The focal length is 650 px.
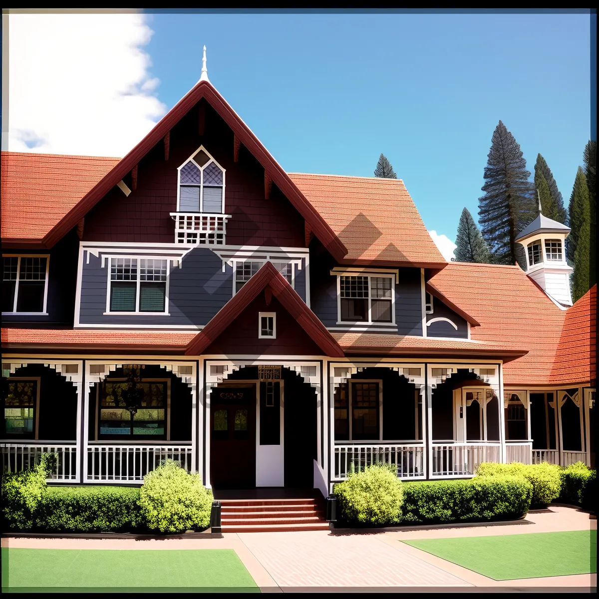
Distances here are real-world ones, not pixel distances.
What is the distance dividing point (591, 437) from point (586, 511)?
9.52ft

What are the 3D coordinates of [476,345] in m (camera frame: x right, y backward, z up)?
(5.41, -19.72, -1.39)

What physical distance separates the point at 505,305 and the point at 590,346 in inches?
203

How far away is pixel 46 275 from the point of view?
62.1 ft

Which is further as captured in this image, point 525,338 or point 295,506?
point 525,338

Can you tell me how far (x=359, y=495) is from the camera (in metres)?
16.0

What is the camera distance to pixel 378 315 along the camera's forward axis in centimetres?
2038

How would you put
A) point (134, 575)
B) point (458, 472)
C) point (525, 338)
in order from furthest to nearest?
point (525, 338) > point (458, 472) > point (134, 575)

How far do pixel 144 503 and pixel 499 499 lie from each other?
30.2ft

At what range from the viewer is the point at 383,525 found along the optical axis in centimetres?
1633

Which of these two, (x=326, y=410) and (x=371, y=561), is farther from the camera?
(x=326, y=410)

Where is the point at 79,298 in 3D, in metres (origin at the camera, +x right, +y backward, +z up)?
(-6.20, -18.22, 0.04)

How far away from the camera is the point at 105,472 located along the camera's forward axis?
17250 mm

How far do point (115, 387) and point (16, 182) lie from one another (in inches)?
315

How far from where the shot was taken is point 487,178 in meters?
61.2

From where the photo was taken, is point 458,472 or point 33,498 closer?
point 33,498

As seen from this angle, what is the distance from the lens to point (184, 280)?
18.7m

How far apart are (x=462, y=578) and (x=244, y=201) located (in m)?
12.0

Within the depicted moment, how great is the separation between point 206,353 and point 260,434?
150 inches

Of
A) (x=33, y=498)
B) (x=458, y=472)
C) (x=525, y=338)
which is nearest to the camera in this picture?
(x=33, y=498)

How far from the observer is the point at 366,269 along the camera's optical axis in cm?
2044

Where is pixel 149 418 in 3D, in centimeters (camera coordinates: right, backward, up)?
(-439, -1886, -347)

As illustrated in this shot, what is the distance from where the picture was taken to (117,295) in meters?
18.5
